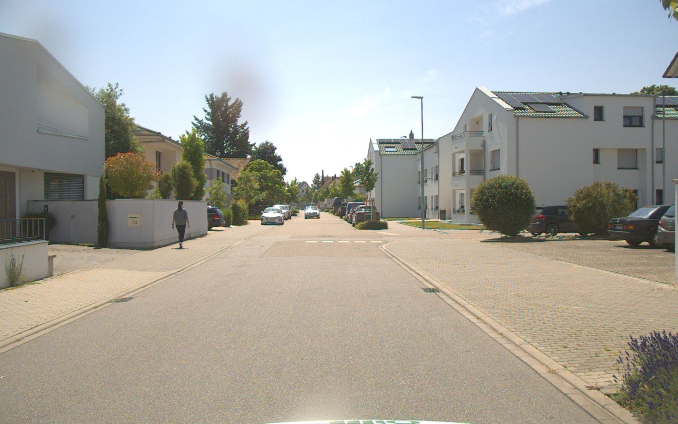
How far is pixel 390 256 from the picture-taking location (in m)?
17.7

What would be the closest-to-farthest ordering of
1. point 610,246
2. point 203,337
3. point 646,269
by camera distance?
point 203,337
point 646,269
point 610,246

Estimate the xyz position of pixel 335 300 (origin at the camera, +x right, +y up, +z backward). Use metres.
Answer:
(-0.15, -1.46, -9.53)

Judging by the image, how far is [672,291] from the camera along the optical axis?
956 cm

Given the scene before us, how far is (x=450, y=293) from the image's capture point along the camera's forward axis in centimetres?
1026

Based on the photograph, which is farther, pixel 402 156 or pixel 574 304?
pixel 402 156

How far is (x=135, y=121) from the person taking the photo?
1218 inches

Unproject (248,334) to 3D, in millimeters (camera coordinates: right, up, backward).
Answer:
(-1192, -1478, -7052)

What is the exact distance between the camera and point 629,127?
41.1 m

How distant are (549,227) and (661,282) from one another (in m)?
17.2

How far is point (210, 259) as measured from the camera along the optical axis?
17.6 m

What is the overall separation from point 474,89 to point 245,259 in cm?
3289

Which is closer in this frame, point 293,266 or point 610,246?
point 293,266

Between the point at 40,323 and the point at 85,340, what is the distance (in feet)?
4.76

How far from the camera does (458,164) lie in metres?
49.7

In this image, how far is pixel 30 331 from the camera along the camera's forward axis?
7457 millimetres

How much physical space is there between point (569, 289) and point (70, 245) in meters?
17.4

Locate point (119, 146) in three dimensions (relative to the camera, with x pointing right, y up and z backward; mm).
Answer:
(-11473, 3000, -29022)

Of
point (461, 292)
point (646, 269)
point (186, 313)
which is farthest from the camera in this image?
point (646, 269)

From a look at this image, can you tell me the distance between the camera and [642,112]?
41.4 m

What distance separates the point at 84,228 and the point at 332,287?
14747 millimetres

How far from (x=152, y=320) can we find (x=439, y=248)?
533 inches
